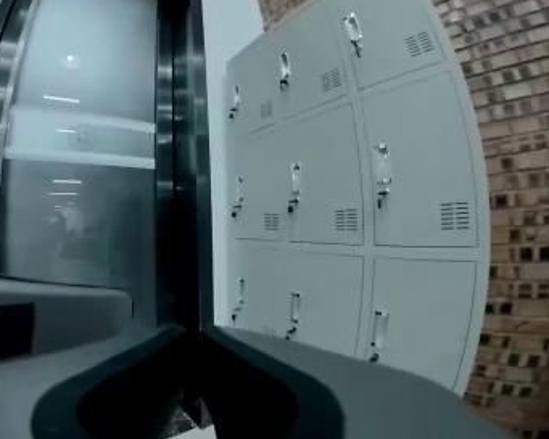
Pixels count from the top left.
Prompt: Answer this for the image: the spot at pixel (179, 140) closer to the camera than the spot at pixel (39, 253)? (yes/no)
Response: no

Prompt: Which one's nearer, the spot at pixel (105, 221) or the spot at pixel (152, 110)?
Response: the spot at pixel (105, 221)

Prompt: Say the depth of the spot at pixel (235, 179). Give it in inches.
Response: 41.8in

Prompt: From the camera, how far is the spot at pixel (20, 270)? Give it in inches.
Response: 22.9in

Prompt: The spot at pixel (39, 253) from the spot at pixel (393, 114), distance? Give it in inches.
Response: 50.7in

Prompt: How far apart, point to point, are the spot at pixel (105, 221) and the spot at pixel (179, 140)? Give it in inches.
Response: 20.3in

